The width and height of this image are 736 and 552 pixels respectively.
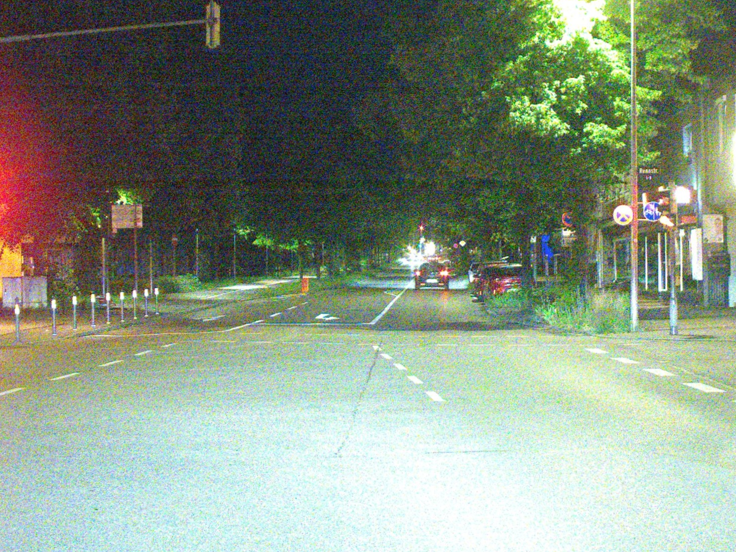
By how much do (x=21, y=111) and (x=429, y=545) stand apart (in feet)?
166

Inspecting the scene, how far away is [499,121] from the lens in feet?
134

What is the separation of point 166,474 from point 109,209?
1923 inches

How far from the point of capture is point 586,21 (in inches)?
1501

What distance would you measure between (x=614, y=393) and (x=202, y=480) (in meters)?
9.80

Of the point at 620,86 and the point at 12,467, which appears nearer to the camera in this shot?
the point at 12,467

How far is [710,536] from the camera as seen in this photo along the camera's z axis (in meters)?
9.57

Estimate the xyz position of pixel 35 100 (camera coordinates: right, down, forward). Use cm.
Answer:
(-1138, -597, 5849)

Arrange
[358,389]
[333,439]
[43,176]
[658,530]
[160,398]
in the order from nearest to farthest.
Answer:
1. [658,530]
2. [333,439]
3. [160,398]
4. [358,389]
5. [43,176]

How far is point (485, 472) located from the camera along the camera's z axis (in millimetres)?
12268

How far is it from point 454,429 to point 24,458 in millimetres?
4291

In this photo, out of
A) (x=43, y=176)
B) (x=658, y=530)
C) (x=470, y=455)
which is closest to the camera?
(x=658, y=530)

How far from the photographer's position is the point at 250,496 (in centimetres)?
1101

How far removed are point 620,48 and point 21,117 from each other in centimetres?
2641

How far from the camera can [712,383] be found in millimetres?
21920

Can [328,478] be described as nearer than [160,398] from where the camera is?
Yes

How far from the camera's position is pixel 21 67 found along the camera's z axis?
6045 centimetres

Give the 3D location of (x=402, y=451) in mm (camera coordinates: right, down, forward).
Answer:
(279, 1392, 13659)

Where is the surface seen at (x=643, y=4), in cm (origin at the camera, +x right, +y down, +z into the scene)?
(647, -633, 4006)

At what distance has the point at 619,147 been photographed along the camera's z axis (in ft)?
137

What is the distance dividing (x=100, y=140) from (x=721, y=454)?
47.3 metres

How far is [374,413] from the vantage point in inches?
677

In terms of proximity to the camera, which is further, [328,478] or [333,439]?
[333,439]
